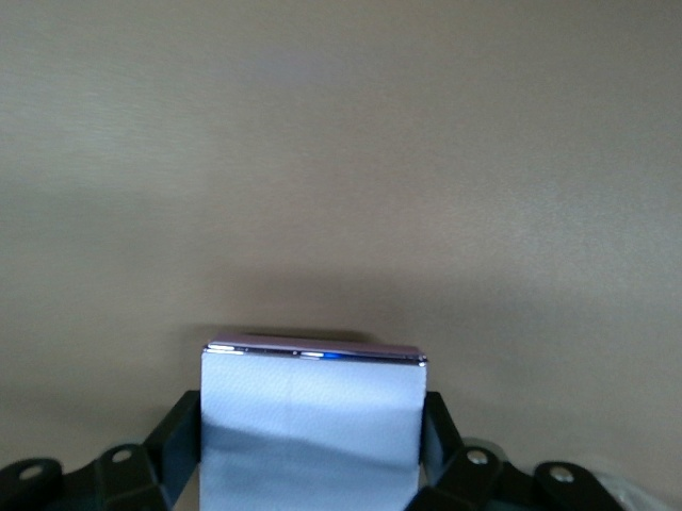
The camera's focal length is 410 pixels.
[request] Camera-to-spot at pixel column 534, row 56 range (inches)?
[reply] Approximately 6.4 inches
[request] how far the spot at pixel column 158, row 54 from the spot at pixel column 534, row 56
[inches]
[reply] Approximately 5.6 inches
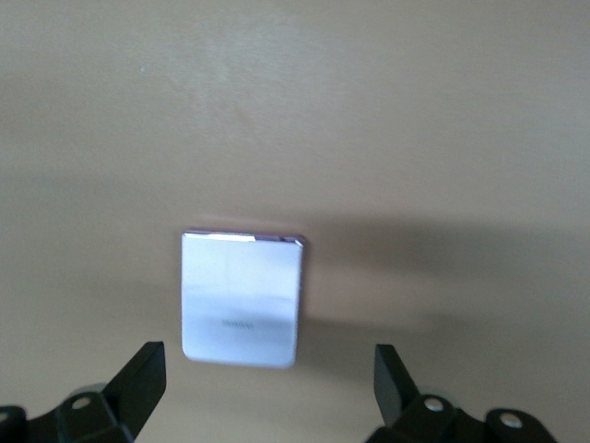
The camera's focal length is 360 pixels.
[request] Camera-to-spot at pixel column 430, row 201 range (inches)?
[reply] Approximately 8.5 inches
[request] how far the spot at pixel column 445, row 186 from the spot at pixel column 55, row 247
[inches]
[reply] Approximately 10.3 inches
